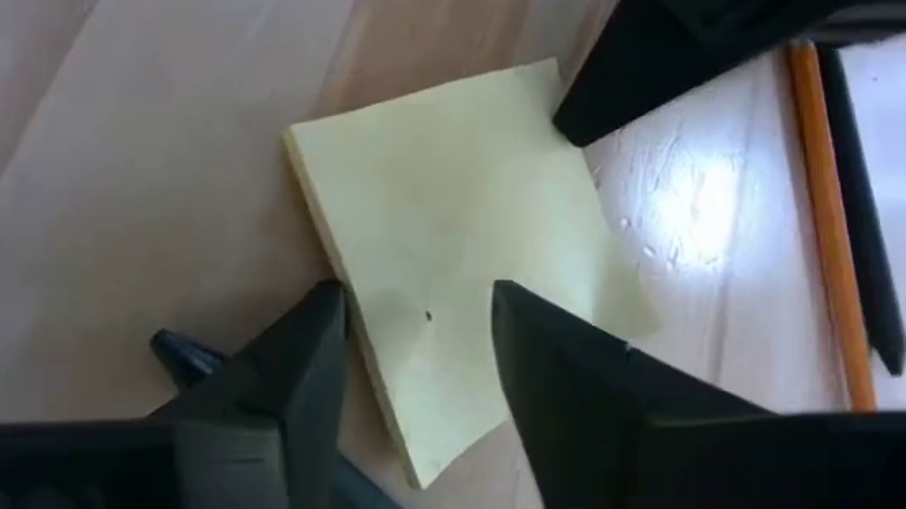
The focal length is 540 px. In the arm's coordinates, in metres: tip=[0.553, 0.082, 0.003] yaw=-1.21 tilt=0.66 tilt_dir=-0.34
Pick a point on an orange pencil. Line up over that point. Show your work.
Orange pencil: pixel (825, 200)
Where the gripper would land: (432, 306)
Gap right in the picture ≈ 0.166 m
Gap up in the picture ≈ 0.034 m
Picture right, in the arm's axes = (cos(yaw), sin(yaw)) = (cos(-1.21), sin(-1.21)) = (0.353, -0.936)
Picture up, in the arm's axes = (-sin(yaw), cos(yaw)) = (0.936, 0.353)
Move = gap right · picture right + gap up · picture up = 0.166 · (0.353, -0.936) + 0.034 · (0.936, 0.353) = (0.090, -0.143) m
New position = tip + move = (0.553, 0.082) + (0.090, -0.143) = (0.643, -0.061) m
Length of the move = √(0.090² + (-0.143)²) = 0.169 m
Already lined up (within 0.02 m)? 0.169 ≥ 0.02, so no
